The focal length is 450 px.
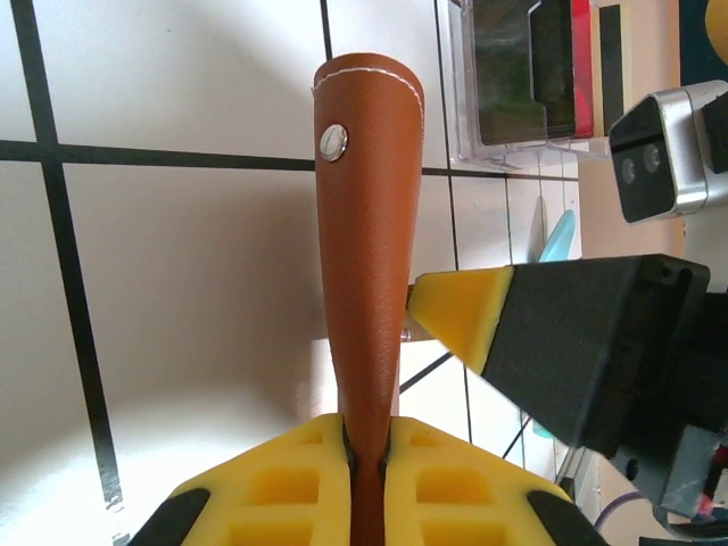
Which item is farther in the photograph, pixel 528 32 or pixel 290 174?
pixel 528 32

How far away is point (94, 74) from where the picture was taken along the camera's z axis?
0.331 ft

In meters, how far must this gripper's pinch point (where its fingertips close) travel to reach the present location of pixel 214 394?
0.05

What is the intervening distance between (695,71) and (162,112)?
64.8 centimetres

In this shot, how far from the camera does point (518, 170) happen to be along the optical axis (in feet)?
1.16

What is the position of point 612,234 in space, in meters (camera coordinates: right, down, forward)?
(0.333, -0.054, 0.593)

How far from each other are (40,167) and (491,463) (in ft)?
0.34

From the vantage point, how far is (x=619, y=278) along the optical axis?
12.4 centimetres

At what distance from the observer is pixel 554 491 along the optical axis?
2.46 inches

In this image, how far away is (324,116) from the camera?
3.07 inches

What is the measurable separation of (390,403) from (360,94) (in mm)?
52

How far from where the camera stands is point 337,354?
0.08m

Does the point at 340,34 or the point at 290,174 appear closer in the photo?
the point at 290,174

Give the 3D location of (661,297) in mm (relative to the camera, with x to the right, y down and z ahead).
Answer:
(86, 6, 127)

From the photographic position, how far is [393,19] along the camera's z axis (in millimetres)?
206

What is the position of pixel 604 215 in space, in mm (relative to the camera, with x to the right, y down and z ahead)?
(323, -80, 594)

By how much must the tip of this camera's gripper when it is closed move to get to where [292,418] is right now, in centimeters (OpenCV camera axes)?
(-2.5, 1.4, 5.7)

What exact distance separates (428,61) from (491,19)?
59mm

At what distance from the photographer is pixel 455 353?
0.14 m

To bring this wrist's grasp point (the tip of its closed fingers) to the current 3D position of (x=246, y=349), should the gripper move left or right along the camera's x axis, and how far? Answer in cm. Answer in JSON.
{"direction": "left", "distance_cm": 3.6}

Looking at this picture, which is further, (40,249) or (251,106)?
(251,106)

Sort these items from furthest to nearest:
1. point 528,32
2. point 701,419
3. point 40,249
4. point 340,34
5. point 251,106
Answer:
point 528,32 > point 340,34 > point 251,106 > point 701,419 > point 40,249

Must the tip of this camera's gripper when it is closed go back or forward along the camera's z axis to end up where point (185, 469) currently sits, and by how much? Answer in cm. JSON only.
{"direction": "forward", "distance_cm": 2.5}

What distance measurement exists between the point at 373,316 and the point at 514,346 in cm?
7.4

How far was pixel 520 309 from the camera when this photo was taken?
134 millimetres

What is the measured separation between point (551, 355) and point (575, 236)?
46.8cm

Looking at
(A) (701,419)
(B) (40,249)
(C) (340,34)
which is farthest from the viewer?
(C) (340,34)
